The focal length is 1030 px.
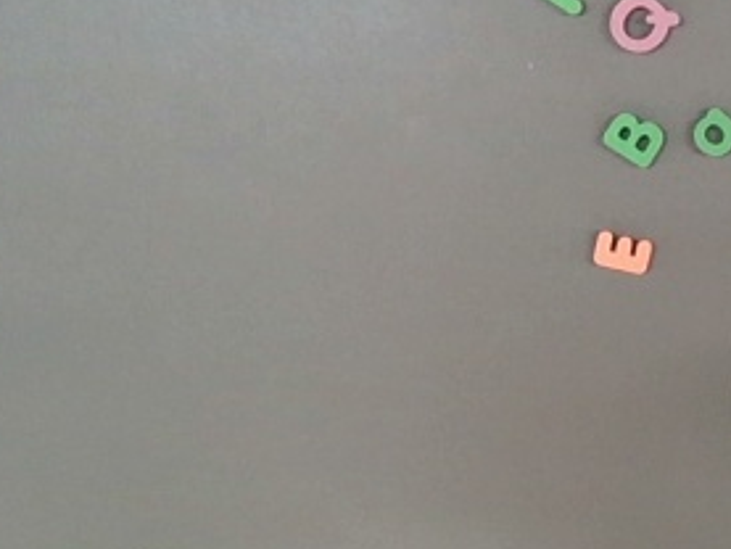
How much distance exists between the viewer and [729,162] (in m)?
0.564

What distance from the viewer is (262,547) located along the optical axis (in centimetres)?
67.8

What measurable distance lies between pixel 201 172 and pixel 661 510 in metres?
0.346

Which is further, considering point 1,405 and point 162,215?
point 1,405

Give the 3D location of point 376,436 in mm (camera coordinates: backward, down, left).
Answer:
(-646, 100, -8)

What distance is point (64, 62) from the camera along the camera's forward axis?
64.6cm

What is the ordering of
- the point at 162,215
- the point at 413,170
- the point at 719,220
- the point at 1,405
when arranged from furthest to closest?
the point at 1,405 → the point at 162,215 → the point at 413,170 → the point at 719,220

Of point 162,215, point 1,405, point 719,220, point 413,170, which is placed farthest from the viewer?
point 1,405

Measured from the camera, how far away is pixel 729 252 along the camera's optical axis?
574 mm

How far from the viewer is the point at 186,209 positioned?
2.121 feet

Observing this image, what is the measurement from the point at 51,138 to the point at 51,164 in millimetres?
16

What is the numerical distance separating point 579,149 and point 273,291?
8.07 inches

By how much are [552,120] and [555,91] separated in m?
0.017

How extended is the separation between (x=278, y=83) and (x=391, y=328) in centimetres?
16.1

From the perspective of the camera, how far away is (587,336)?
60.3 cm

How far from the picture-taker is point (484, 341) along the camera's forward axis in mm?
619

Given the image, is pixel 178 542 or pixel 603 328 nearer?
pixel 603 328

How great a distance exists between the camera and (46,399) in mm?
692

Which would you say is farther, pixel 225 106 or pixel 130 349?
pixel 130 349

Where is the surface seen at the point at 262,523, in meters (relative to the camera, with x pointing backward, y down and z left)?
(-0.675, 0.157, 0.062)

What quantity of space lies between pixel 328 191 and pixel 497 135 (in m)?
0.107

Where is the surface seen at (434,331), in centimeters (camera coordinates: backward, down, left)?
(-62.5, 3.4, -4.3)

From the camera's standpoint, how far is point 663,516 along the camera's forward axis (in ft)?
2.011
